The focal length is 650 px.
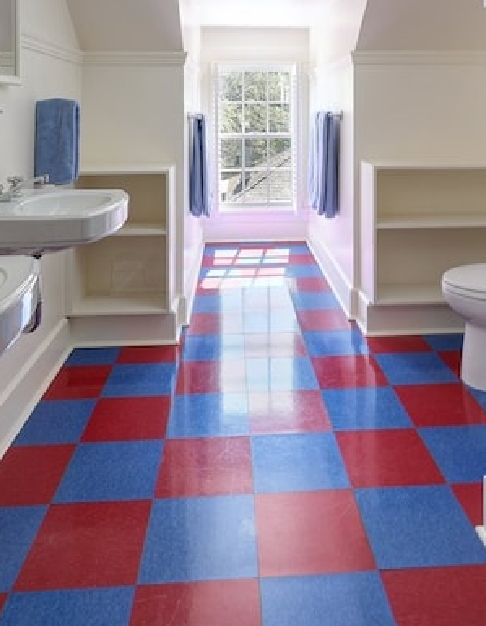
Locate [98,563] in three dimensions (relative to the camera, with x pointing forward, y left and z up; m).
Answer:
(1.87, 0.37, -0.61)

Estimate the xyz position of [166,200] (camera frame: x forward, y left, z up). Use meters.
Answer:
(3.24, 0.38, 0.57)

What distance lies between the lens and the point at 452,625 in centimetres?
165

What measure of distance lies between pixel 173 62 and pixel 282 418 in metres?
1.93

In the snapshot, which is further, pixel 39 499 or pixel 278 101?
pixel 278 101

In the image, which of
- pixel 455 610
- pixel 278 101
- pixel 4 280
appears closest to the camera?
pixel 4 280

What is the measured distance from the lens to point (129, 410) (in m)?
2.72

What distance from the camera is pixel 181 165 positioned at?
3.47 meters

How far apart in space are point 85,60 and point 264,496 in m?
2.39

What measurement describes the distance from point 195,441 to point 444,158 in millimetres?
2135

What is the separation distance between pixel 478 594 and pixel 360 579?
28cm

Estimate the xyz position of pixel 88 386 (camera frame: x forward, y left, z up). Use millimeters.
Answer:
(2956, 657, -284)

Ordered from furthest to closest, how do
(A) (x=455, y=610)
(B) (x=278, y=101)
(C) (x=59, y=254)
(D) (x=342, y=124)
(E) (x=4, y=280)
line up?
(B) (x=278, y=101), (D) (x=342, y=124), (C) (x=59, y=254), (A) (x=455, y=610), (E) (x=4, y=280)

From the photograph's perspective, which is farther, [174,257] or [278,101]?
[278,101]

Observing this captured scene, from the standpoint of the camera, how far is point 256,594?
1753mm

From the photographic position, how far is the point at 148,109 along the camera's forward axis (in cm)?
340

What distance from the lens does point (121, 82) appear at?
336cm

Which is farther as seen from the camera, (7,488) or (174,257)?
(174,257)

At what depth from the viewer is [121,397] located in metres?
2.84

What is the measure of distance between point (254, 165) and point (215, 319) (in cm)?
230

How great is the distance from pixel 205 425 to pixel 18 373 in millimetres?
736

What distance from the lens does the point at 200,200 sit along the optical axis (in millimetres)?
4734

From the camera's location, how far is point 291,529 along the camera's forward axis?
198cm
